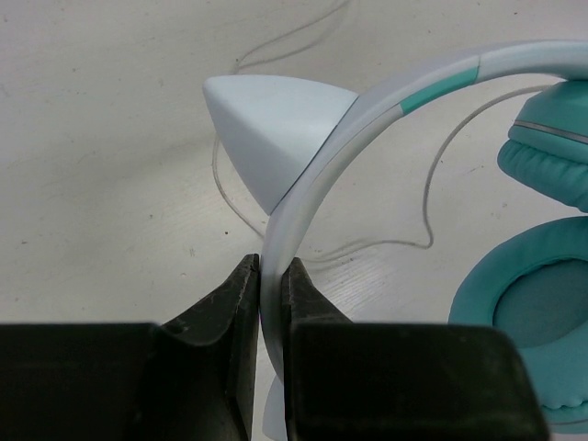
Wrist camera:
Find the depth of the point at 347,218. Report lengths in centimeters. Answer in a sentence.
The camera is separated from the point at 347,218 by 34.3 centimeters.

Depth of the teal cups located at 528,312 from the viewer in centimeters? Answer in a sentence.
From where the picture was taken, the teal cups located at 528,312 is about 14.1 centimeters away.

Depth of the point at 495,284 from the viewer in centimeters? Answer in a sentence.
The point at 495,284 lies at roughly 14.7 centimeters from the camera.

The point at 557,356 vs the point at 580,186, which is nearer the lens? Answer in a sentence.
Of the point at 557,356 and the point at 580,186, nearest the camera position is the point at 580,186.

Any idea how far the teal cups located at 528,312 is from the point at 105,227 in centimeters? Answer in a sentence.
A straight line from the teal cups located at 528,312 to the point at 105,227 would be 28.7 centimeters long.

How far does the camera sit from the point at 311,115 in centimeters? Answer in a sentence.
Relative to the camera, the point at 311,115 sits at a depth of 10.9 centimeters.

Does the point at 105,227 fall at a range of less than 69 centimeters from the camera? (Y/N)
Y

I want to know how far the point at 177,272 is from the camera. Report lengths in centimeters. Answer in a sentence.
The point at 177,272 appears at a camera distance of 30.1 centimeters.

